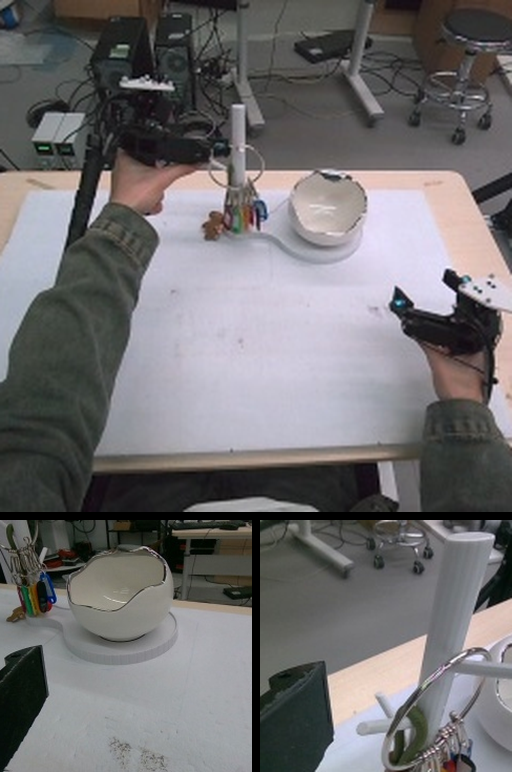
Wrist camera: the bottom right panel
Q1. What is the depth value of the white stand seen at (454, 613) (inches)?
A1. 6 in

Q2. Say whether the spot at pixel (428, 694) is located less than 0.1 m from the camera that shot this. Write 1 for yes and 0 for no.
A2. 0

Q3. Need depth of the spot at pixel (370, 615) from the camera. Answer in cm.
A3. 153 cm

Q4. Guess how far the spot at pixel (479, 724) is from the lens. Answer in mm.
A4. 347 mm

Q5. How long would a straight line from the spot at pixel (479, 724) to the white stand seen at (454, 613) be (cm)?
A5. 23 cm

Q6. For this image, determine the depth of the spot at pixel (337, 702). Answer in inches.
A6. 16 in

